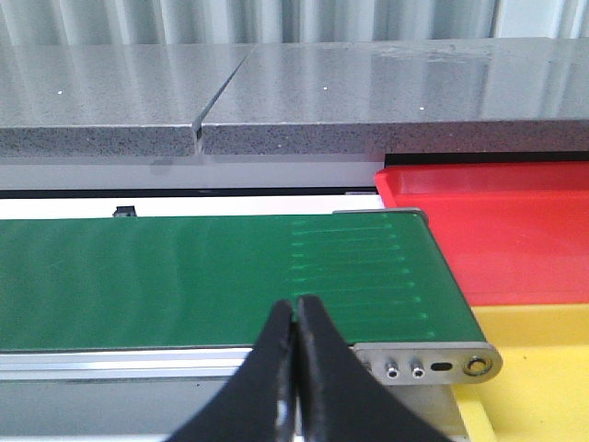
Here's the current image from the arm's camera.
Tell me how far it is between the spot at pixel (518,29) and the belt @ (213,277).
1004 mm
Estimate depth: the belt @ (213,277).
309 mm
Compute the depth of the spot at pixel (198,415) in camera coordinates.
68 mm
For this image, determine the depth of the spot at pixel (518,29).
1015 mm
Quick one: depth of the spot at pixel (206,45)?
1029 mm
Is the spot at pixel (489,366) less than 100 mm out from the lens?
no
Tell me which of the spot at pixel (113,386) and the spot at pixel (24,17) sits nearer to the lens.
the spot at pixel (113,386)
